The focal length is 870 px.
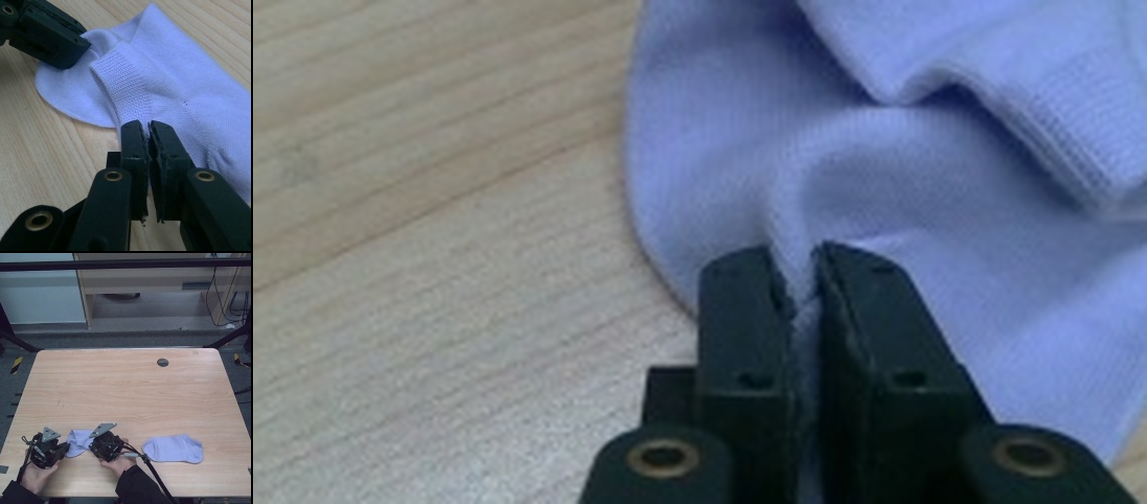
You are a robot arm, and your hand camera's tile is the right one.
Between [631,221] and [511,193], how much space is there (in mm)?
17

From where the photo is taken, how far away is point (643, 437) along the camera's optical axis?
70 millimetres

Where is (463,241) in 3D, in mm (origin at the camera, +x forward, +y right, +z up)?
(120, -32, 1)

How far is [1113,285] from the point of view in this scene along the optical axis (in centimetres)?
11.6

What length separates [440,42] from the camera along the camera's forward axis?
13.3 cm

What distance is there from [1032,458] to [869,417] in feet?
0.04

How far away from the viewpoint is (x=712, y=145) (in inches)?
4.53

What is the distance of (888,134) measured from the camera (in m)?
0.10

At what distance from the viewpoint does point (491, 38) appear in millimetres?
133

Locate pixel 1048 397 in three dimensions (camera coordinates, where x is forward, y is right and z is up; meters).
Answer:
(0.097, 0.039, -0.016)

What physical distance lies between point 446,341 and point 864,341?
0.06 m

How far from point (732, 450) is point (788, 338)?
16mm

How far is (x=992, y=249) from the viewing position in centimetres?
10.2

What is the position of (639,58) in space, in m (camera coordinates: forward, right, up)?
(0.125, -0.008, 0.028)

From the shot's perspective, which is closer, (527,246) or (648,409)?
(648,409)

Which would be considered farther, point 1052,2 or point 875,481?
point 1052,2

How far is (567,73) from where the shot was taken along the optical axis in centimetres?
13.1

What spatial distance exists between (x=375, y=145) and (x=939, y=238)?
0.08 meters

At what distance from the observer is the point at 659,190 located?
0.12 metres

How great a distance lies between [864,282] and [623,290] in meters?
0.04

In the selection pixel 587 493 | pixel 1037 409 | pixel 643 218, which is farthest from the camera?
pixel 643 218

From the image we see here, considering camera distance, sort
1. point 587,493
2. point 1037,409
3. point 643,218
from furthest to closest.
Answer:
point 643,218 → point 1037,409 → point 587,493
